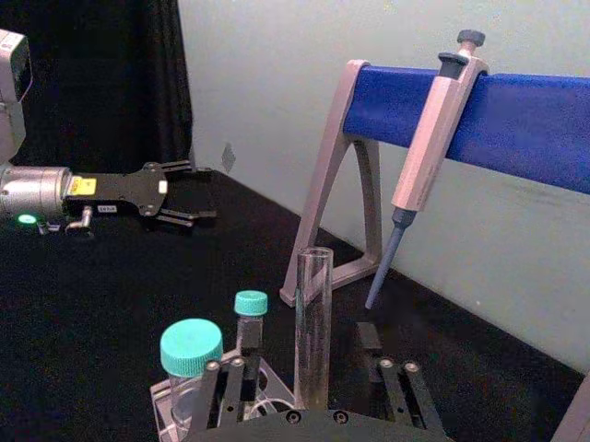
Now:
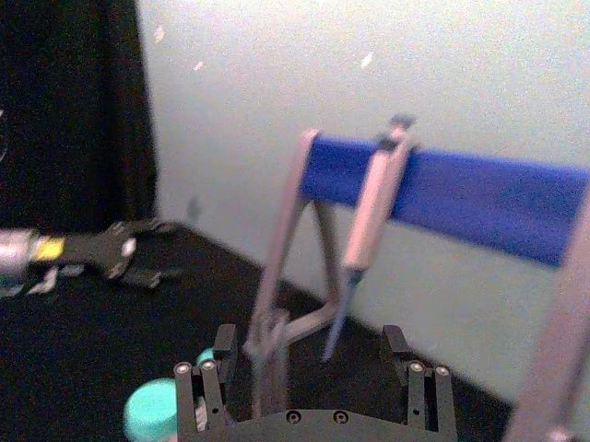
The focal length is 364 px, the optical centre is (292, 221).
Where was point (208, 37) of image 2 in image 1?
out of view
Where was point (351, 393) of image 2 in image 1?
[389, 344]
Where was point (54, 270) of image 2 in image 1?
[89, 208]
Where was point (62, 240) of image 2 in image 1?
[95, 179]
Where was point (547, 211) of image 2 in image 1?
out of view
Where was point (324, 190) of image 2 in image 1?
[371, 125]
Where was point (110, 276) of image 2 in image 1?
[144, 215]
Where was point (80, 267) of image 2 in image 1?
[115, 206]
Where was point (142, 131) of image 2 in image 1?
[176, 74]
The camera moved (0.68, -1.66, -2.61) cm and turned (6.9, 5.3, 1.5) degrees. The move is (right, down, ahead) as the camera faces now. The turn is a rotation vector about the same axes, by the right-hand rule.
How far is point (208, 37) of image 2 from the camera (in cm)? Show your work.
Match in image 1: out of view, so can't triangulate
Depth by eye ~ 71.5 cm
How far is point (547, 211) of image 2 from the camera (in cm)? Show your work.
Match in image 1: out of view, so can't triangulate
Depth by eye ~ 24.2 cm
